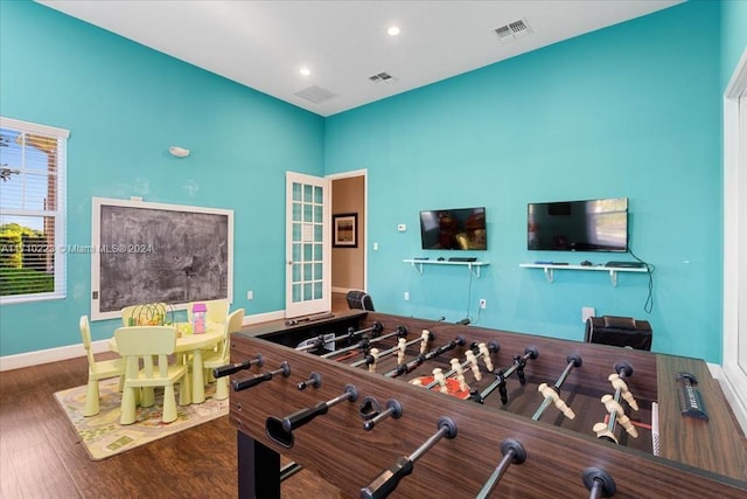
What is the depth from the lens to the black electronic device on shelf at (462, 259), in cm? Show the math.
Edges: (447, 259), (477, 259)
Real size parallel to the image plane ~ 38.6 cm
Size in the image = 477 - 447 = 30 px
Focal length ~ 350 px
Depth = focal length * real size / size in the image = 350 * 38.6 / 30 = 450.3 cm
